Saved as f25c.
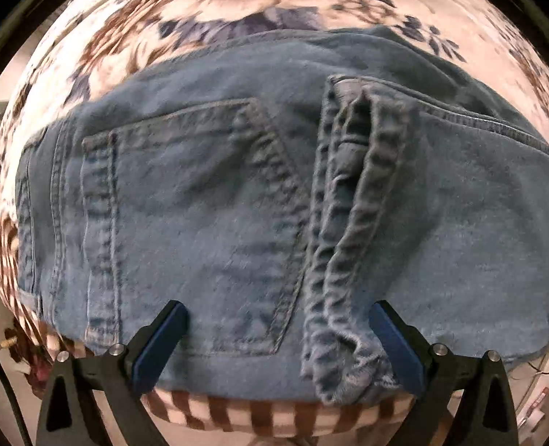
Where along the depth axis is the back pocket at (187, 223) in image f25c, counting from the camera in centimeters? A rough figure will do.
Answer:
12 cm
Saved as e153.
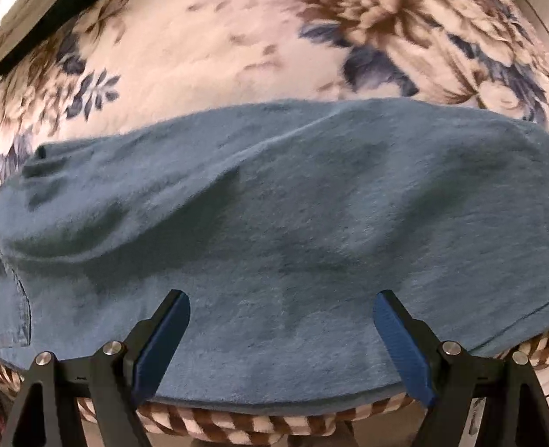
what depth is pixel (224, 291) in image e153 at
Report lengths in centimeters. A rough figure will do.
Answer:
18 cm
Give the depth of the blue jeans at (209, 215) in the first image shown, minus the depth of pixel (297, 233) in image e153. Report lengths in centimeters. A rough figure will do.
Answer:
-5 cm
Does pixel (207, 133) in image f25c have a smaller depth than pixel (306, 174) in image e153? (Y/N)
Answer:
Y
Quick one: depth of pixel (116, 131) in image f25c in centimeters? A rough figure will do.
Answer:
12 cm
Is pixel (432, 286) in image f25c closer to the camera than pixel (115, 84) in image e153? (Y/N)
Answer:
Y
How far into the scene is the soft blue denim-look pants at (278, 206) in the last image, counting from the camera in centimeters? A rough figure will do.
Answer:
16 cm
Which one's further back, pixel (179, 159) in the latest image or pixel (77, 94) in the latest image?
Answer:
pixel (77, 94) in the latest image
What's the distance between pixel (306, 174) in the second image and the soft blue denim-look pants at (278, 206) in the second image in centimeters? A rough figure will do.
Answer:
3 cm
